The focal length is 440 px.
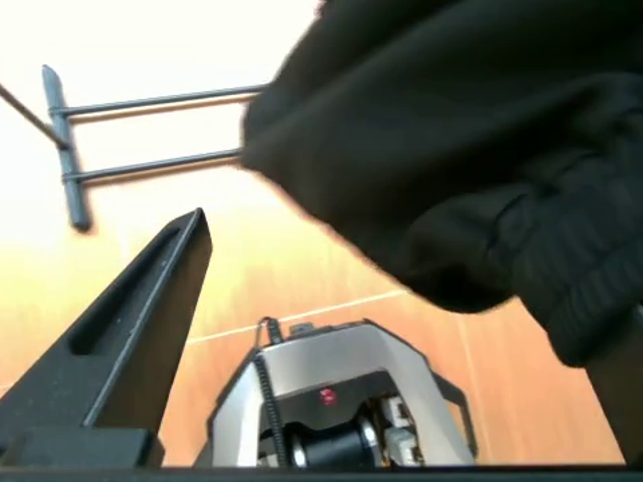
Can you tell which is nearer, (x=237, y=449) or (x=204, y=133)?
(x=237, y=449)

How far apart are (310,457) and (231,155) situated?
2.406ft

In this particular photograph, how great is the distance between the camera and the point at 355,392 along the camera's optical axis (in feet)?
2.878

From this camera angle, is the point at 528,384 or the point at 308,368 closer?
the point at 308,368

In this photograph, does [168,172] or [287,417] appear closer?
[287,417]

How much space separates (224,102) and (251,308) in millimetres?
537

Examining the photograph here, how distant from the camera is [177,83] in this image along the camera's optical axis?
1122 millimetres

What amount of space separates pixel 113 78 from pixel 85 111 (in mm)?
111

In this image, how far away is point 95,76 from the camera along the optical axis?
3.553 feet

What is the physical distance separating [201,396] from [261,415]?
282 millimetres

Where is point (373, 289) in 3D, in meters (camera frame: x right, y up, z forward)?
(0.139, -0.131, 1.172)

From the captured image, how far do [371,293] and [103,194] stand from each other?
0.709m

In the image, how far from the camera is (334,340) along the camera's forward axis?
2.898 feet

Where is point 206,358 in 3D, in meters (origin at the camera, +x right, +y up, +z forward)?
(-0.277, -0.284, 1.070)

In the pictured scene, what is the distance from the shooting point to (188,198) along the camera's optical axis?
110.0cm

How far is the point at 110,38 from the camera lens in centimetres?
110.1

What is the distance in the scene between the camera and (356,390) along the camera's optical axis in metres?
0.879

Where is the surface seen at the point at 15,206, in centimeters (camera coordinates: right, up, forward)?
(-69.9, 7.8, 102.1)

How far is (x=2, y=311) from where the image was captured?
0.994 meters

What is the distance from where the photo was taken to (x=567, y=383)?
1.258 meters

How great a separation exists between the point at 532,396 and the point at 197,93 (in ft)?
4.089
